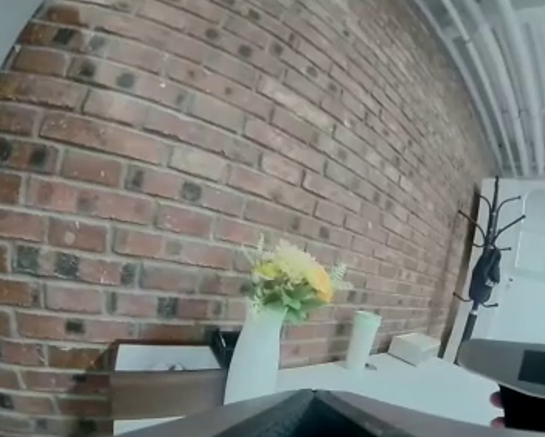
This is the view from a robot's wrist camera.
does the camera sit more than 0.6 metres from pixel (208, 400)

no

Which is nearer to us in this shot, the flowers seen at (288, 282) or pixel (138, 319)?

the flowers seen at (288, 282)

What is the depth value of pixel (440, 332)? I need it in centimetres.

119 centimetres

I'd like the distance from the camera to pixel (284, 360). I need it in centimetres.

58 centimetres

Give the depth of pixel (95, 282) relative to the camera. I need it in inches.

15 inches

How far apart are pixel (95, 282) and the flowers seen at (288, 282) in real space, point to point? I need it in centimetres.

35 centimetres

